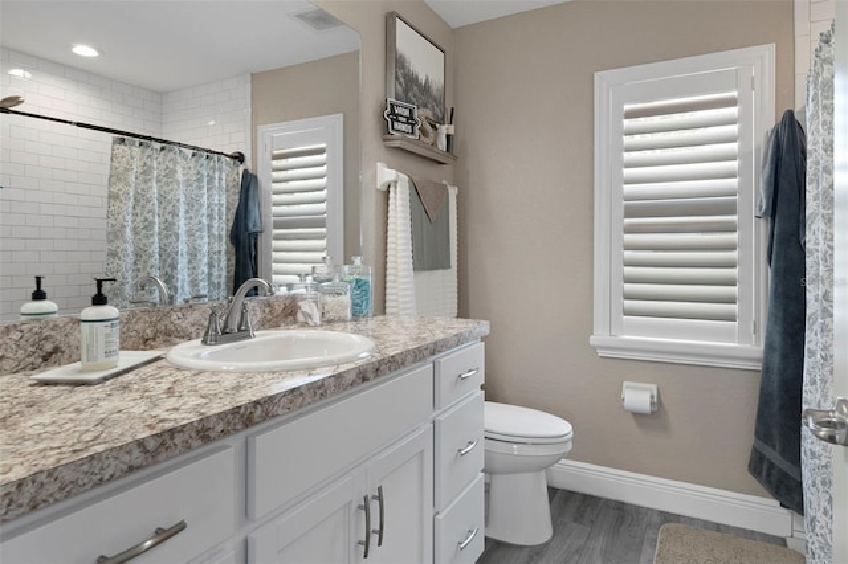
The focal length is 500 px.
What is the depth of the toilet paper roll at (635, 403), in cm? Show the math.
Edges: (622, 401), (651, 401)
True size ~ 13.3 cm
Size in the image = 651 - 622 = 29 px
Distance = focal length * true size / size in the image = 500 * 13.3 / 29 = 229.3 cm
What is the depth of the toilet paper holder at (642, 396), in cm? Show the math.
Edges: (621, 396), (659, 396)
True size ~ 17.8 cm
Size in the image = 659 - 621 = 38 px
Distance = focal length * true size / size in the image = 500 * 17.8 / 38 = 234.2 cm
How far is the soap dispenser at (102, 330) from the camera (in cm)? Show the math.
Edges: (99, 277), (98, 371)
True size ~ 18.8 cm
Size in the image = sqrt((99 - 98)**2 + (371 - 277)**2) = 94 px
Distance = focal length * true size / size in the image = 500 * 18.8 / 94 = 100.0 cm
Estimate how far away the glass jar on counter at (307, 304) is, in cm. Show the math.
Edges: (308, 282), (308, 325)
True size ~ 15.4 cm
Size in the image = 325 - 282 = 43 px
Distance = focal length * true size / size in the image = 500 * 15.4 / 43 = 179.1 cm
